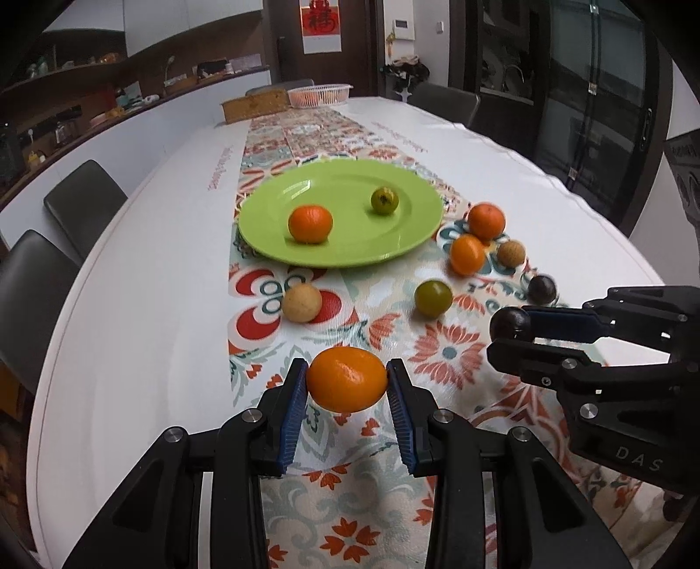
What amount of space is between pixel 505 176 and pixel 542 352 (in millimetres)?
412

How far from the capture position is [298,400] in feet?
0.325

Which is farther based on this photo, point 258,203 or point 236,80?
point 236,80

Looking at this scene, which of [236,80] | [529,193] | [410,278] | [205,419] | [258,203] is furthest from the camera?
[236,80]

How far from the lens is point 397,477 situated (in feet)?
0.405

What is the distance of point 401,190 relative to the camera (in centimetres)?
29.8

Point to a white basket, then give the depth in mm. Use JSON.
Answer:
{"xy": [320, 95], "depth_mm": 822}

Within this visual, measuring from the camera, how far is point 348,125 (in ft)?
1.909

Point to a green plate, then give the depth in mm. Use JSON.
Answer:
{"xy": [280, 219], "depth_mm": 274}

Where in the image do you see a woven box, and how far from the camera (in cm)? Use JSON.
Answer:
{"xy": [254, 106], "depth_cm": 80.0}

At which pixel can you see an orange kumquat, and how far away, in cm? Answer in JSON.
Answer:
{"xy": [347, 379], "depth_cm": 10.7}

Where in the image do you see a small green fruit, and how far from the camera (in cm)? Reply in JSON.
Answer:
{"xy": [384, 200], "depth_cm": 25.9}

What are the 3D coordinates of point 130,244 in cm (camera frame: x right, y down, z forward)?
(-32.5, -8.1, 30.1)

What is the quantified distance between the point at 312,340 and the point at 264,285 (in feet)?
0.238

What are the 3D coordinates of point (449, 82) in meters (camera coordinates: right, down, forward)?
(0.752, -1.588, 1.400)

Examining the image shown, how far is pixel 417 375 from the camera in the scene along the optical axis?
0.164 meters

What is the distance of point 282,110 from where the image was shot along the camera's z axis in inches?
33.21

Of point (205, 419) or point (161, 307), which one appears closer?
point (205, 419)

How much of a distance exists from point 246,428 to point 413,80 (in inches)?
94.31

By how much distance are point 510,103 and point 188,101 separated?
8.362 ft

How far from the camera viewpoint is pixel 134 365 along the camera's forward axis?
173mm

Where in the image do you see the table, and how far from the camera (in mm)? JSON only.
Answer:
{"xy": [145, 280], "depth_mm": 241}

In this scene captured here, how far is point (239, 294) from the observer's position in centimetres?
21.9
